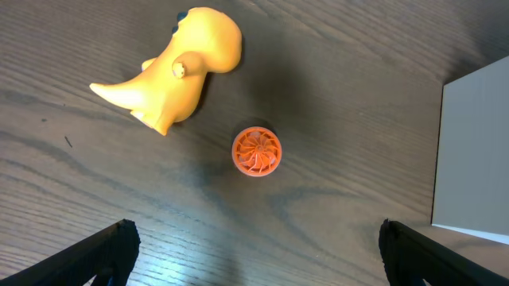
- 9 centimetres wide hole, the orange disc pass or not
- Yes
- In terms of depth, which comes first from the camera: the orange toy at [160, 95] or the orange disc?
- The orange toy
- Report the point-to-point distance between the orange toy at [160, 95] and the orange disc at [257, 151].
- Approximately 10 centimetres
